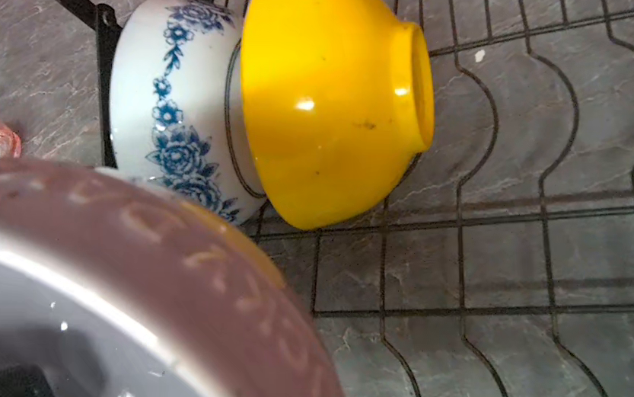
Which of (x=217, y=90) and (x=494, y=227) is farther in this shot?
(x=494, y=227)

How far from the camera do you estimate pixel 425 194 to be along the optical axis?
26.9 centimetres

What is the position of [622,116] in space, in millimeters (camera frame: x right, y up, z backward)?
(146, 37, -239)

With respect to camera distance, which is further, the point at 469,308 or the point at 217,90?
the point at 469,308

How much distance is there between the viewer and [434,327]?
0.244m

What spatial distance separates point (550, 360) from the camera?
219 mm

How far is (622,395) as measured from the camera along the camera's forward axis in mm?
204

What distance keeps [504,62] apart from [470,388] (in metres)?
0.158

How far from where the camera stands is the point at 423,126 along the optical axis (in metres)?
0.211

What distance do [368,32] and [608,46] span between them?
14.1 centimetres

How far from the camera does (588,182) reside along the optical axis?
9.28 inches

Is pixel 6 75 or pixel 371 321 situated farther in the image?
pixel 6 75

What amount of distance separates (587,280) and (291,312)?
186 mm

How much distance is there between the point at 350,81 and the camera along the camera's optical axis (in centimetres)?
18.9

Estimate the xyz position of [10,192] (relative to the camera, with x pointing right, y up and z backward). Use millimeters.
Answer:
(-40, 1, -69)

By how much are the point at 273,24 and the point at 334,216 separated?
0.255ft

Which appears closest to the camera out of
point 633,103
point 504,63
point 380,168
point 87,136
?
point 380,168

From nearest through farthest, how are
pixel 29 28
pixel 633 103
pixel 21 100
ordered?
pixel 633 103 < pixel 21 100 < pixel 29 28

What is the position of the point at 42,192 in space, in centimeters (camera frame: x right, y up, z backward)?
(-3.7, 0.1, -7.1)

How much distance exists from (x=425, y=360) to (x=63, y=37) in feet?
1.402

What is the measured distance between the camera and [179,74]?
0.211 metres

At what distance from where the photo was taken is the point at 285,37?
0.624 feet

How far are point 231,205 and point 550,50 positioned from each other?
18.2 cm
